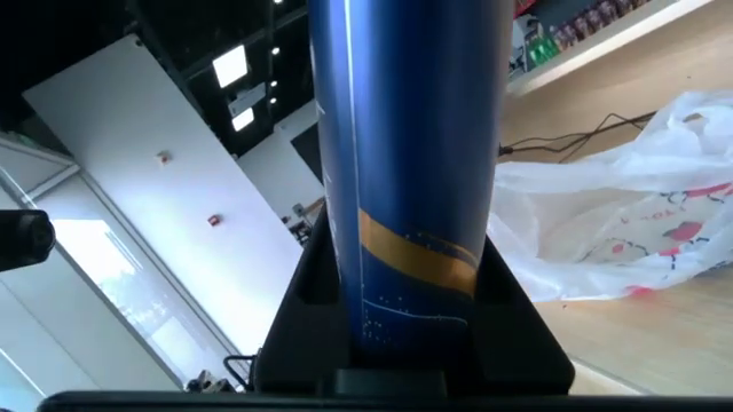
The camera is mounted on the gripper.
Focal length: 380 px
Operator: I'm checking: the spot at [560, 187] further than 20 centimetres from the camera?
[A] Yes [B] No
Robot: A
